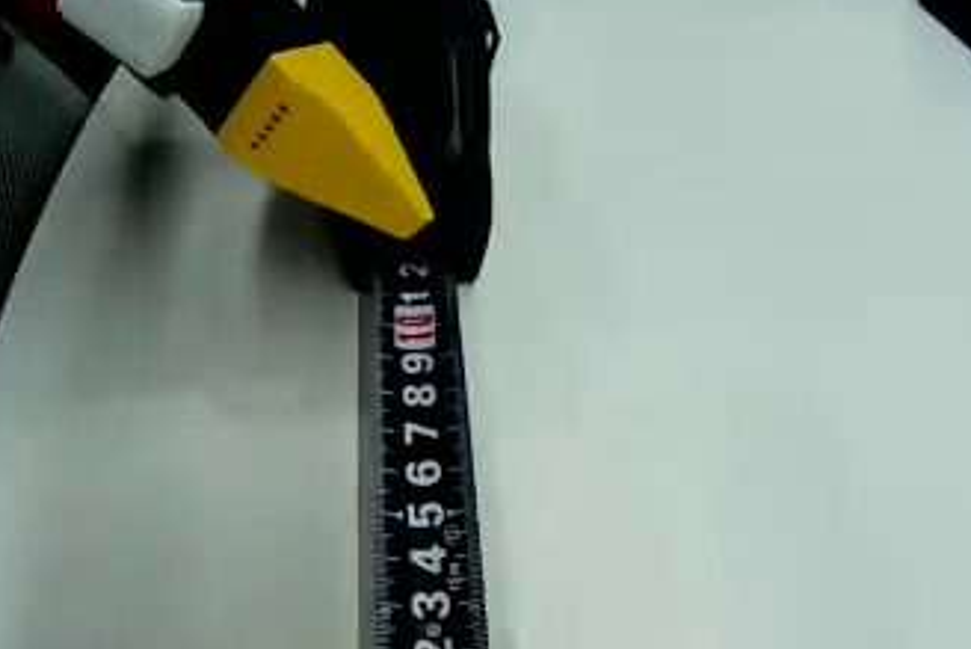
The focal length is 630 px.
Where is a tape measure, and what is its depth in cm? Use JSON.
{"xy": [430, 644], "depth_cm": 11.9}
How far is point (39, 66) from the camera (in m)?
0.224
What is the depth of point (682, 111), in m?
0.216
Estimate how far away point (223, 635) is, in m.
0.135
